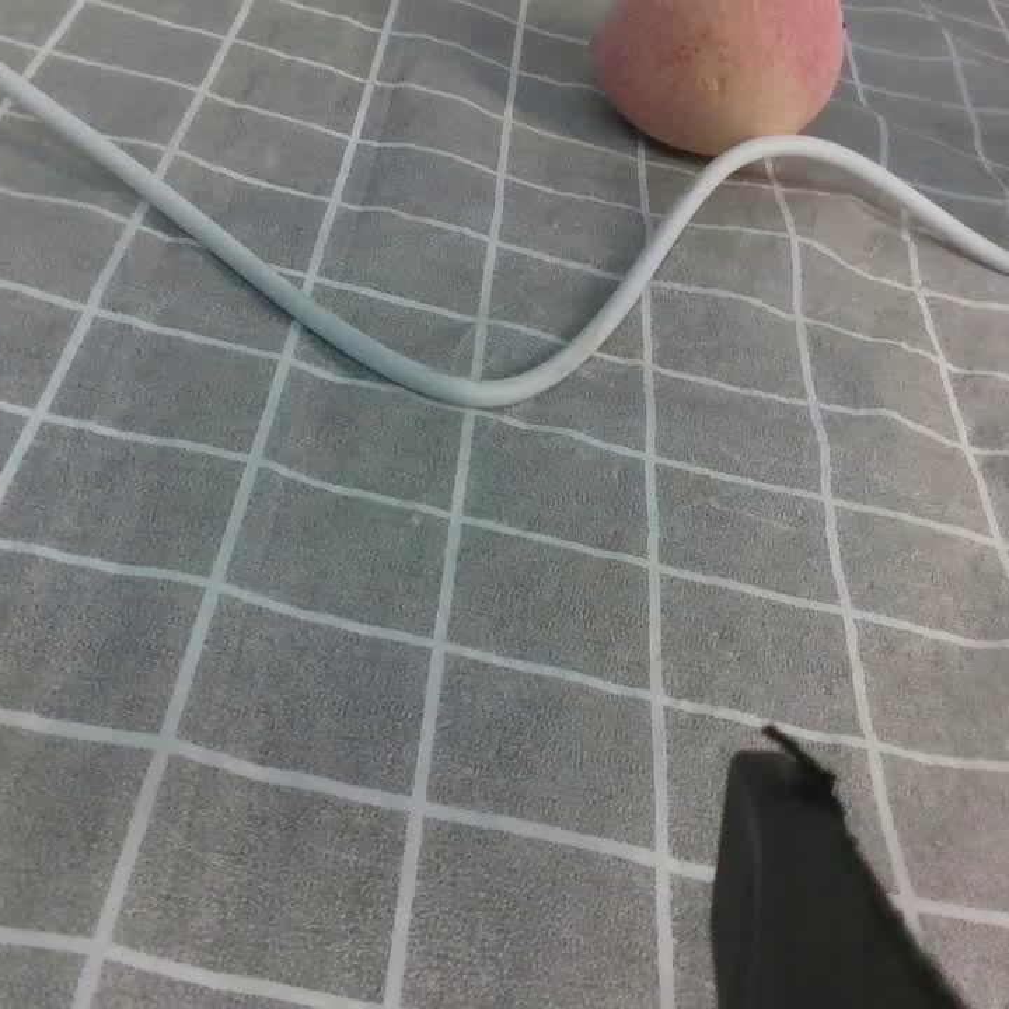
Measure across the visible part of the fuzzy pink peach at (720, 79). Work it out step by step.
Physical size ≈ 7.5 cm
Endpoints: (597, 79), (838, 79)
Size in the image = 838 − 597 = 241 px
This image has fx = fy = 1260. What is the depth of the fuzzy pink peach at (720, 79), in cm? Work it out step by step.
Distance = focal length × physical size / size in the image = 1260 × 7.5 / 241 = 39.2 cm
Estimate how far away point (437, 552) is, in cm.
26.0
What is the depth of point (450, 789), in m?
0.220
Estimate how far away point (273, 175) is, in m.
0.339
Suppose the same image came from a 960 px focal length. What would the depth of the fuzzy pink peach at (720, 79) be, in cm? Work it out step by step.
Distance = focal length × physical size / size in the image = 960 × 7.5 / 241 = 29.9 cm
